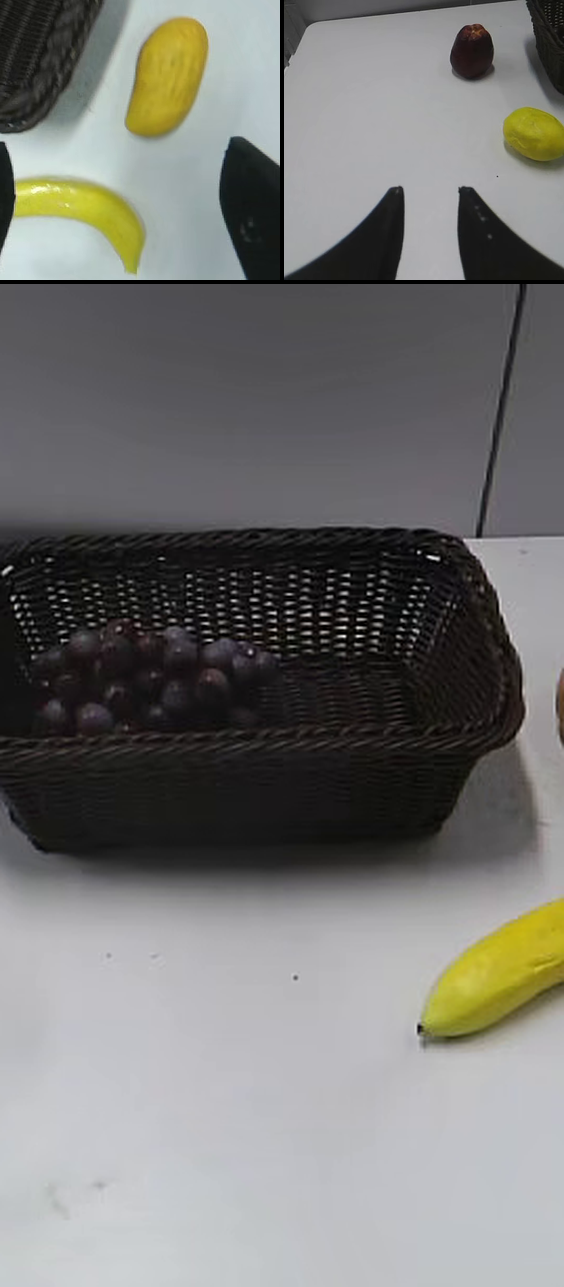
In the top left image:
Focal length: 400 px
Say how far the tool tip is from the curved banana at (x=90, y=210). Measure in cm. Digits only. 23.4
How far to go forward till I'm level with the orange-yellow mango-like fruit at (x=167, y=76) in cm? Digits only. 20.2
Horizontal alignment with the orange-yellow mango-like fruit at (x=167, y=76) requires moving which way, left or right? right
